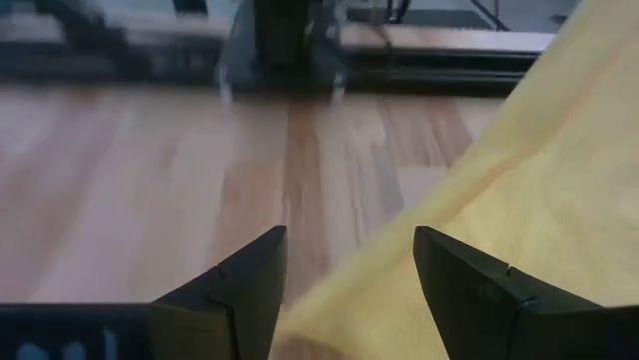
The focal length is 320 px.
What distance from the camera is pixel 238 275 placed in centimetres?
6.9

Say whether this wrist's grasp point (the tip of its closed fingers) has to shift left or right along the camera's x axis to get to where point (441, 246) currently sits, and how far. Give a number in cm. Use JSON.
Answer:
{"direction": "right", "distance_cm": 2.2}

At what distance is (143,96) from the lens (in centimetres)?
31.0

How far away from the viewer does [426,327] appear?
171mm

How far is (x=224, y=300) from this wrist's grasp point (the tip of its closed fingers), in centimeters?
5.8

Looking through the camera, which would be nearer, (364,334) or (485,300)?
(485,300)

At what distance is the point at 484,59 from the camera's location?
37.1cm

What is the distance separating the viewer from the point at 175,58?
316 mm

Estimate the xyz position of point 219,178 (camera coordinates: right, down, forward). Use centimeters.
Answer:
(-7.5, -0.2, 24.0)

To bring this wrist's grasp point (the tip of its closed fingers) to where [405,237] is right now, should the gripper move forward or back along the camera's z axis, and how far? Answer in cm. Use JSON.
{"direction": "forward", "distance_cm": 10.0}

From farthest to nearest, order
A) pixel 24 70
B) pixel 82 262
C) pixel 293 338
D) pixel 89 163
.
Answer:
pixel 24 70 → pixel 89 163 → pixel 82 262 → pixel 293 338

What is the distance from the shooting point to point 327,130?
0.944ft

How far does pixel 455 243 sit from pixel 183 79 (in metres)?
0.303

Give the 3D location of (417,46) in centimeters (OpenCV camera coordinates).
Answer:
(11.3, -15.8, 37.7)

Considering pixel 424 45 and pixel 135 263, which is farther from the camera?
pixel 424 45

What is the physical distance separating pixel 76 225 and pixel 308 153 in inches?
6.54

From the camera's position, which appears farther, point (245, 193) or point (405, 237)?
point (245, 193)

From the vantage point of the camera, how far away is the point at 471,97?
34.0cm

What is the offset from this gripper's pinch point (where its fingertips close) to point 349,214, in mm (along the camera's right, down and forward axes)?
(10, 4, 115)

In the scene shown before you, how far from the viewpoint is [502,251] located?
0.670ft

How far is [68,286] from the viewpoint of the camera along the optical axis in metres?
0.179

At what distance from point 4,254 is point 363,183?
23.0 cm

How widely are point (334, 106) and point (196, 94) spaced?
13.6 cm

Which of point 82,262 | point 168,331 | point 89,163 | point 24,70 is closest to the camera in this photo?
point 168,331

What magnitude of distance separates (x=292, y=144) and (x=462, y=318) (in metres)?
0.213

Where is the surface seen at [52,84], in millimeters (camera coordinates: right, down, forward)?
(-262, -95, 313)

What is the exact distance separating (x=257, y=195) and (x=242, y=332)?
172 mm
